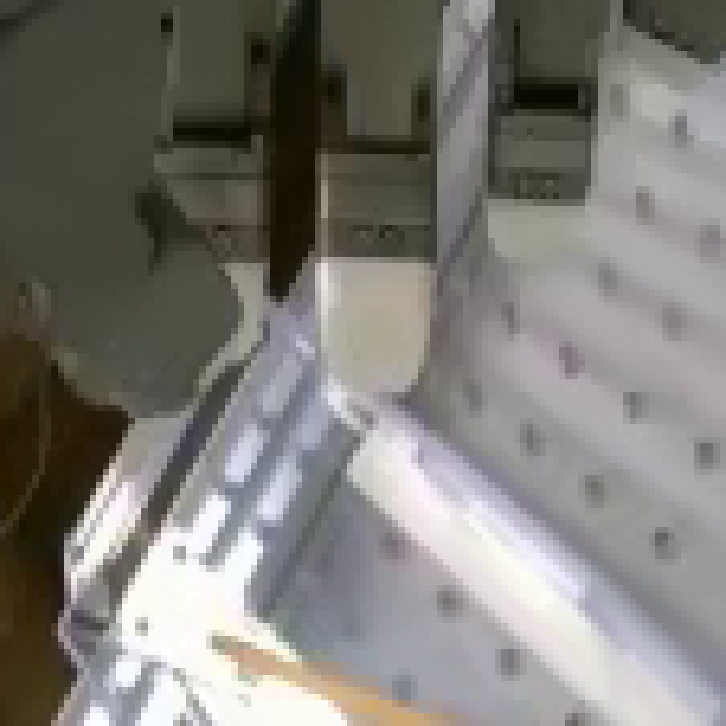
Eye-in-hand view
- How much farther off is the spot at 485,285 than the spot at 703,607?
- approximately 6.5 cm
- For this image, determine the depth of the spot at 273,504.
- approximately 37.7 cm
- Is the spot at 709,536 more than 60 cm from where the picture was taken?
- no
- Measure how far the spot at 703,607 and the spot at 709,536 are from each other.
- approximately 1.8 cm
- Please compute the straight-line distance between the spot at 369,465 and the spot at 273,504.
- approximately 4.2 cm
